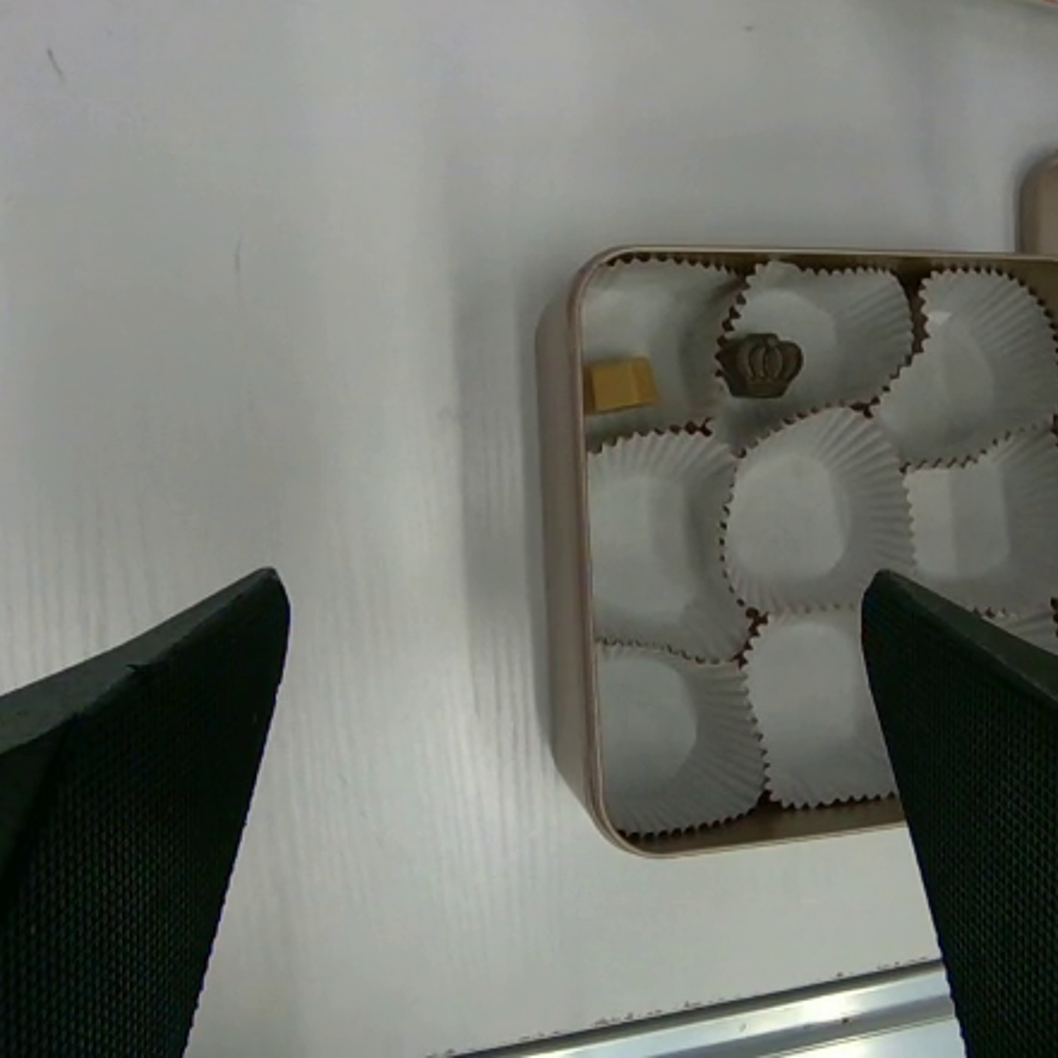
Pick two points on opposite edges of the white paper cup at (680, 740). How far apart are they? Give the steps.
Real size ~ 5.5 cm
Edges: (680, 658), (680, 828)
Size in the image = 828 - 658 = 170 px
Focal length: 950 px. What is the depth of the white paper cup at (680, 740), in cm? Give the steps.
Depth = focal length * real size / size in the image = 950 * 5.5 / 170 = 30.7 cm
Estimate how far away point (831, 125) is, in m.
0.352
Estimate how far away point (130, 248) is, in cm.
29.6
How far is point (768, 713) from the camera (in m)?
0.322
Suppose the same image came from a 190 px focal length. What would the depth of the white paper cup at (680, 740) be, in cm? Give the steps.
Depth = focal length * real size / size in the image = 190 * 5.5 / 170 = 6.1 cm
